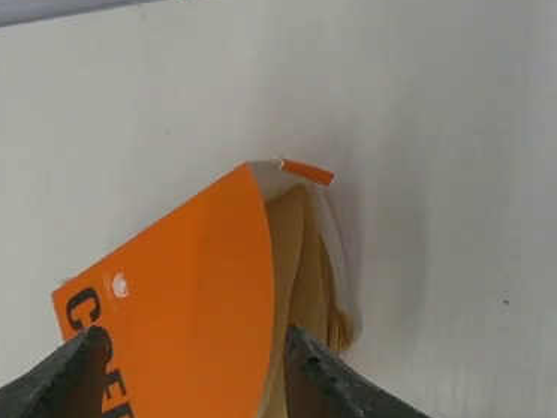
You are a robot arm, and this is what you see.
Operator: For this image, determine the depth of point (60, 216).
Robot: Looks like 34.5 centimeters.
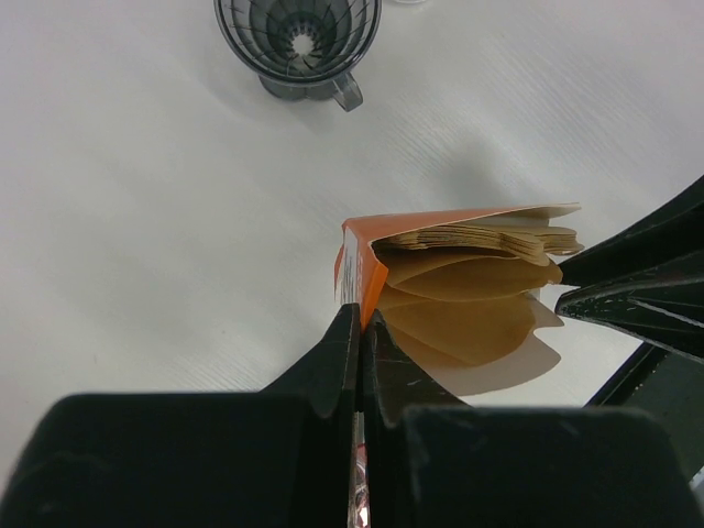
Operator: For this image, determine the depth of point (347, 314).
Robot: Looks like 13.4 centimeters.
